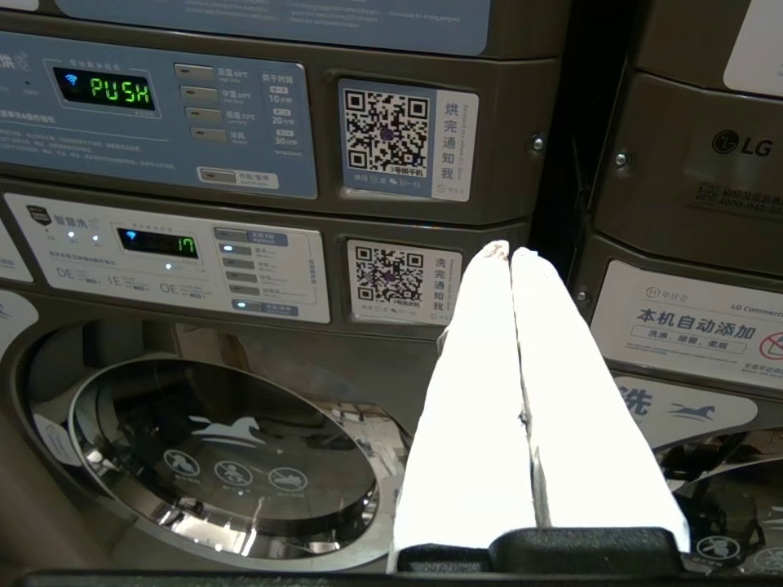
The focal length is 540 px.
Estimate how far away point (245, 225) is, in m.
0.449
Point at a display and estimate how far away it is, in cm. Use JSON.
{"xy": [88, 86], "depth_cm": 38.5}
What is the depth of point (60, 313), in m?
0.553
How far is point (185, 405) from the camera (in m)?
0.666
